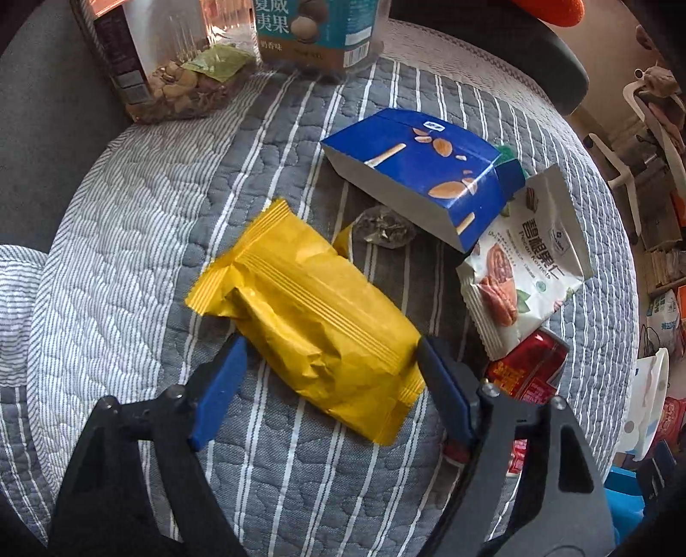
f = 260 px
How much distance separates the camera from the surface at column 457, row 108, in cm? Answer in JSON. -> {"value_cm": 18.1}
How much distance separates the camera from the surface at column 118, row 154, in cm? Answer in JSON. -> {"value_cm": 13.8}
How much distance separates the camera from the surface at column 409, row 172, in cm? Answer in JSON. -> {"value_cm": 11.5}
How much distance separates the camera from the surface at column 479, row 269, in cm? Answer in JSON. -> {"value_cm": 11.4}
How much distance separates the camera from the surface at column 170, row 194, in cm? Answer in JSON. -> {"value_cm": 13.9}
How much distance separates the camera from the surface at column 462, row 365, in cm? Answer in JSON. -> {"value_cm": 8.5}
